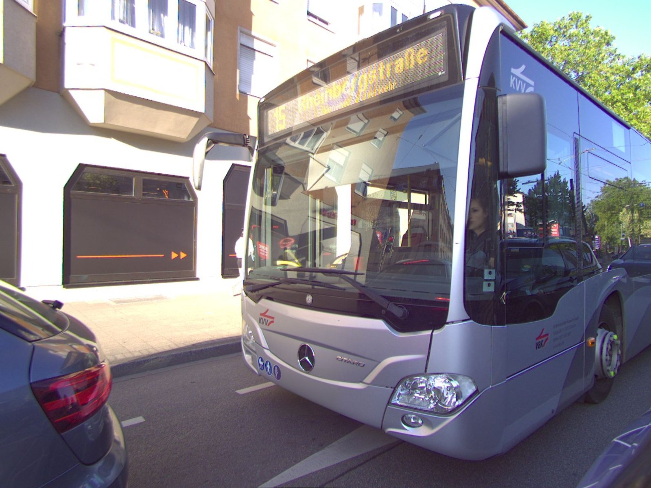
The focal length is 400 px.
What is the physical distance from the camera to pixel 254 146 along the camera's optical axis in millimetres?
4098

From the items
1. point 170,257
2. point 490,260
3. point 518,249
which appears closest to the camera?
point 490,260

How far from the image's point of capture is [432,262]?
8.22 ft

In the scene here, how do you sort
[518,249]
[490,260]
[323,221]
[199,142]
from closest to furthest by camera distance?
1. [490,260]
2. [518,249]
3. [199,142]
4. [323,221]

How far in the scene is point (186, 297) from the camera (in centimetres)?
887

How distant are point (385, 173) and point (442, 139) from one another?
0.49 m

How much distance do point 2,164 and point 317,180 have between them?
6926 mm

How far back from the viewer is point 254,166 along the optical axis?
156 inches

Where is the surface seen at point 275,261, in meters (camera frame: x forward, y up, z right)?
(4.20, -0.18, -0.52)

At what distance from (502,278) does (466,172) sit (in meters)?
1.17

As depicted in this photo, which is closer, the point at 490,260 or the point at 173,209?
the point at 490,260

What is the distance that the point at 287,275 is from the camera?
3.35m

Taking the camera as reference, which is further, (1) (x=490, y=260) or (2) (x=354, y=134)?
(2) (x=354, y=134)

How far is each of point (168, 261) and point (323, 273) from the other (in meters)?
7.42

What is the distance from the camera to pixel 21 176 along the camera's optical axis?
23.9ft

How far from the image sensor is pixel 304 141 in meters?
3.45

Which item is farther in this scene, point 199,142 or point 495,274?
point 199,142

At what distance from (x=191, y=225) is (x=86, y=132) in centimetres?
298

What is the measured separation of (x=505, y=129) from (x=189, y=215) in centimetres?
856

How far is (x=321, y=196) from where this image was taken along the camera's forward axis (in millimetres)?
4780

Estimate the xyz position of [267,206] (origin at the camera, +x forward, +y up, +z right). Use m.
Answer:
(4.15, 0.37, -0.60)

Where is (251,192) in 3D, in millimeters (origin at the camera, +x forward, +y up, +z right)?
(3997, 501, -744)

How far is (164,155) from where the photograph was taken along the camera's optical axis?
9207mm
